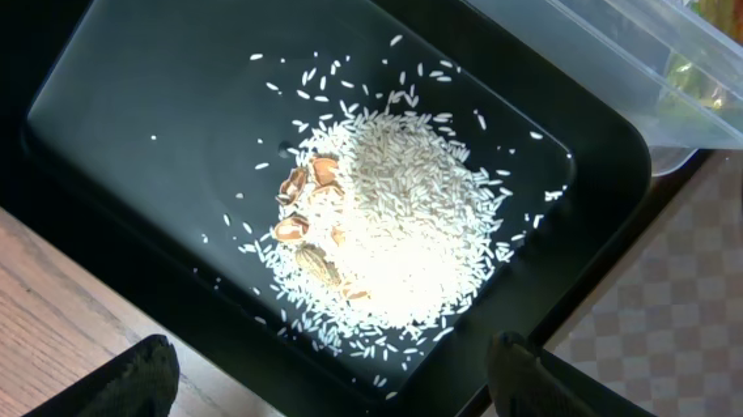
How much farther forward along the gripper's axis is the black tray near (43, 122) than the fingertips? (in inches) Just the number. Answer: 5.9
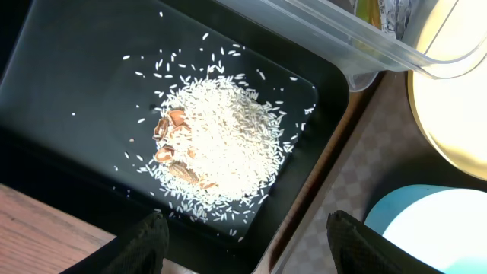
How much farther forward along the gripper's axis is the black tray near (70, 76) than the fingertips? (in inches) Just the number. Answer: 5.5
